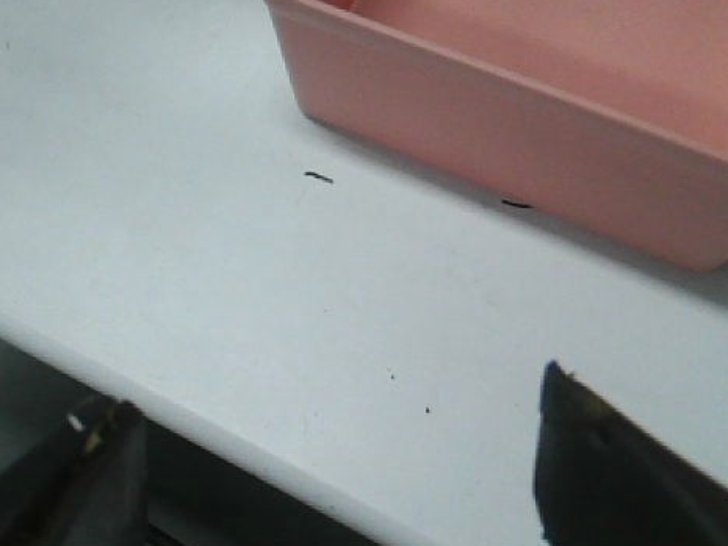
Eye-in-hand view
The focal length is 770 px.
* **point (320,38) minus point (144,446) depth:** 20 centimeters
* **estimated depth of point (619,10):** 42 centimeters
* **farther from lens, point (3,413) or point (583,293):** point (3,413)
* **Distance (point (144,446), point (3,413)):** 113 centimeters
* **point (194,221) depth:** 37 centimeters
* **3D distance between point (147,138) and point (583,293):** 23 centimeters
